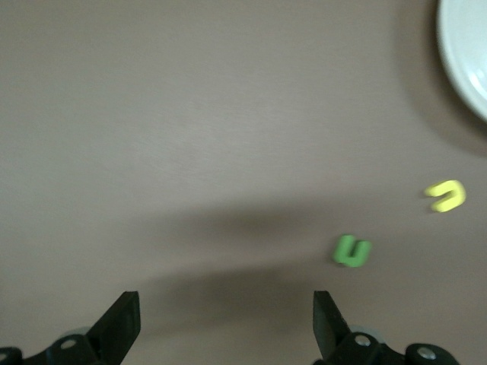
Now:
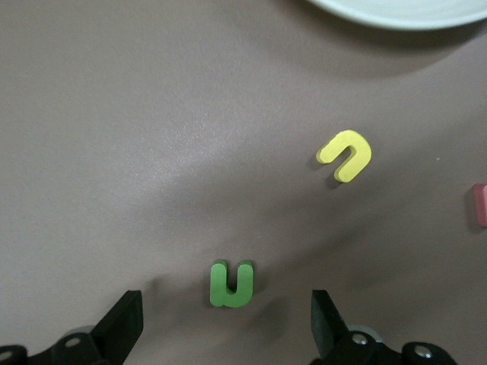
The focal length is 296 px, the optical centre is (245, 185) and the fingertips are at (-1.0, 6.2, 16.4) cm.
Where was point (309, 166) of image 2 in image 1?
[417, 195]
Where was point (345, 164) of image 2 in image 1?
[443, 201]
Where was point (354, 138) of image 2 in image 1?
[458, 186]
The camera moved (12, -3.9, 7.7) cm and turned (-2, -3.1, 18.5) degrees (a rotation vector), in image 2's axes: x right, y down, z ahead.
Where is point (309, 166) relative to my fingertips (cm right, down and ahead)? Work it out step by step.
Same point in image 1: (417, 195)
Lens distortion: small
Without the rotation = (417, 195) rotated by (2, 3.1, -18.5) degrees = (432, 125)
Parallax in x = 432 − 309 = 123 px
Pixels from centre = 432 − 245 = 187 px
Depth = (focal length × move right − pixels from centre × move ahead) / parallax = (296 × 12 − 187 × 7.7) / 123 = (3552 − 1439.9) / 123 = 2112.1 / 123 = 17.2 cm
Right of the camera = (x − centre x) × depth / focal length = (309 − 245) × 17.2 / 296 = 3.7 cm
Down from the camera = (y − centre y) × depth / focal length = (166 − 185) × 17.2 / 296 = -1.1 cm
From the fingertips = (right, down, depth) − fingertips = (3.7, -1.1, 17.2) − (-1.0, 6.2, 16.4) = (4.7, -7.3, 0.8) cm
Is that point where the fingertips would close? no
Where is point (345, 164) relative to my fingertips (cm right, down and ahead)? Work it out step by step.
Same point in image 1: (443, 201)
Lens distortion: small
Without the rotation = (443, 201) rotated by (2, 3.1, -18.5) degrees = (460, 122)
Parallax in x = 460 − 345 = 115 px
Pixels from centre = 460 − 245 = 215 px
Depth = (focal length × move right − pixels from centre × move ahead) / parallax = (296 × 12 − 215 × 7.7) / 115 = (3552 − 1655.5) / 115 = 1896.5 / 115 = 16.5 cm
Right of the camera = (x − centre x) × depth / focal length = (345 − 245) × 16.5 / 296 = 5.6 cm
Down from the camera = (y − centre y) × depth / focal length = (164 − 185) × 16.5 / 296 = -1.2 cm
From the fingertips = (right, down, depth) − fingertips = (5.6, -1.2, 16.5) − (-1.0, 6.2, 16.4) = (6.6, -7.4, 0.1) cm
Is that point where the fingertips would close? no
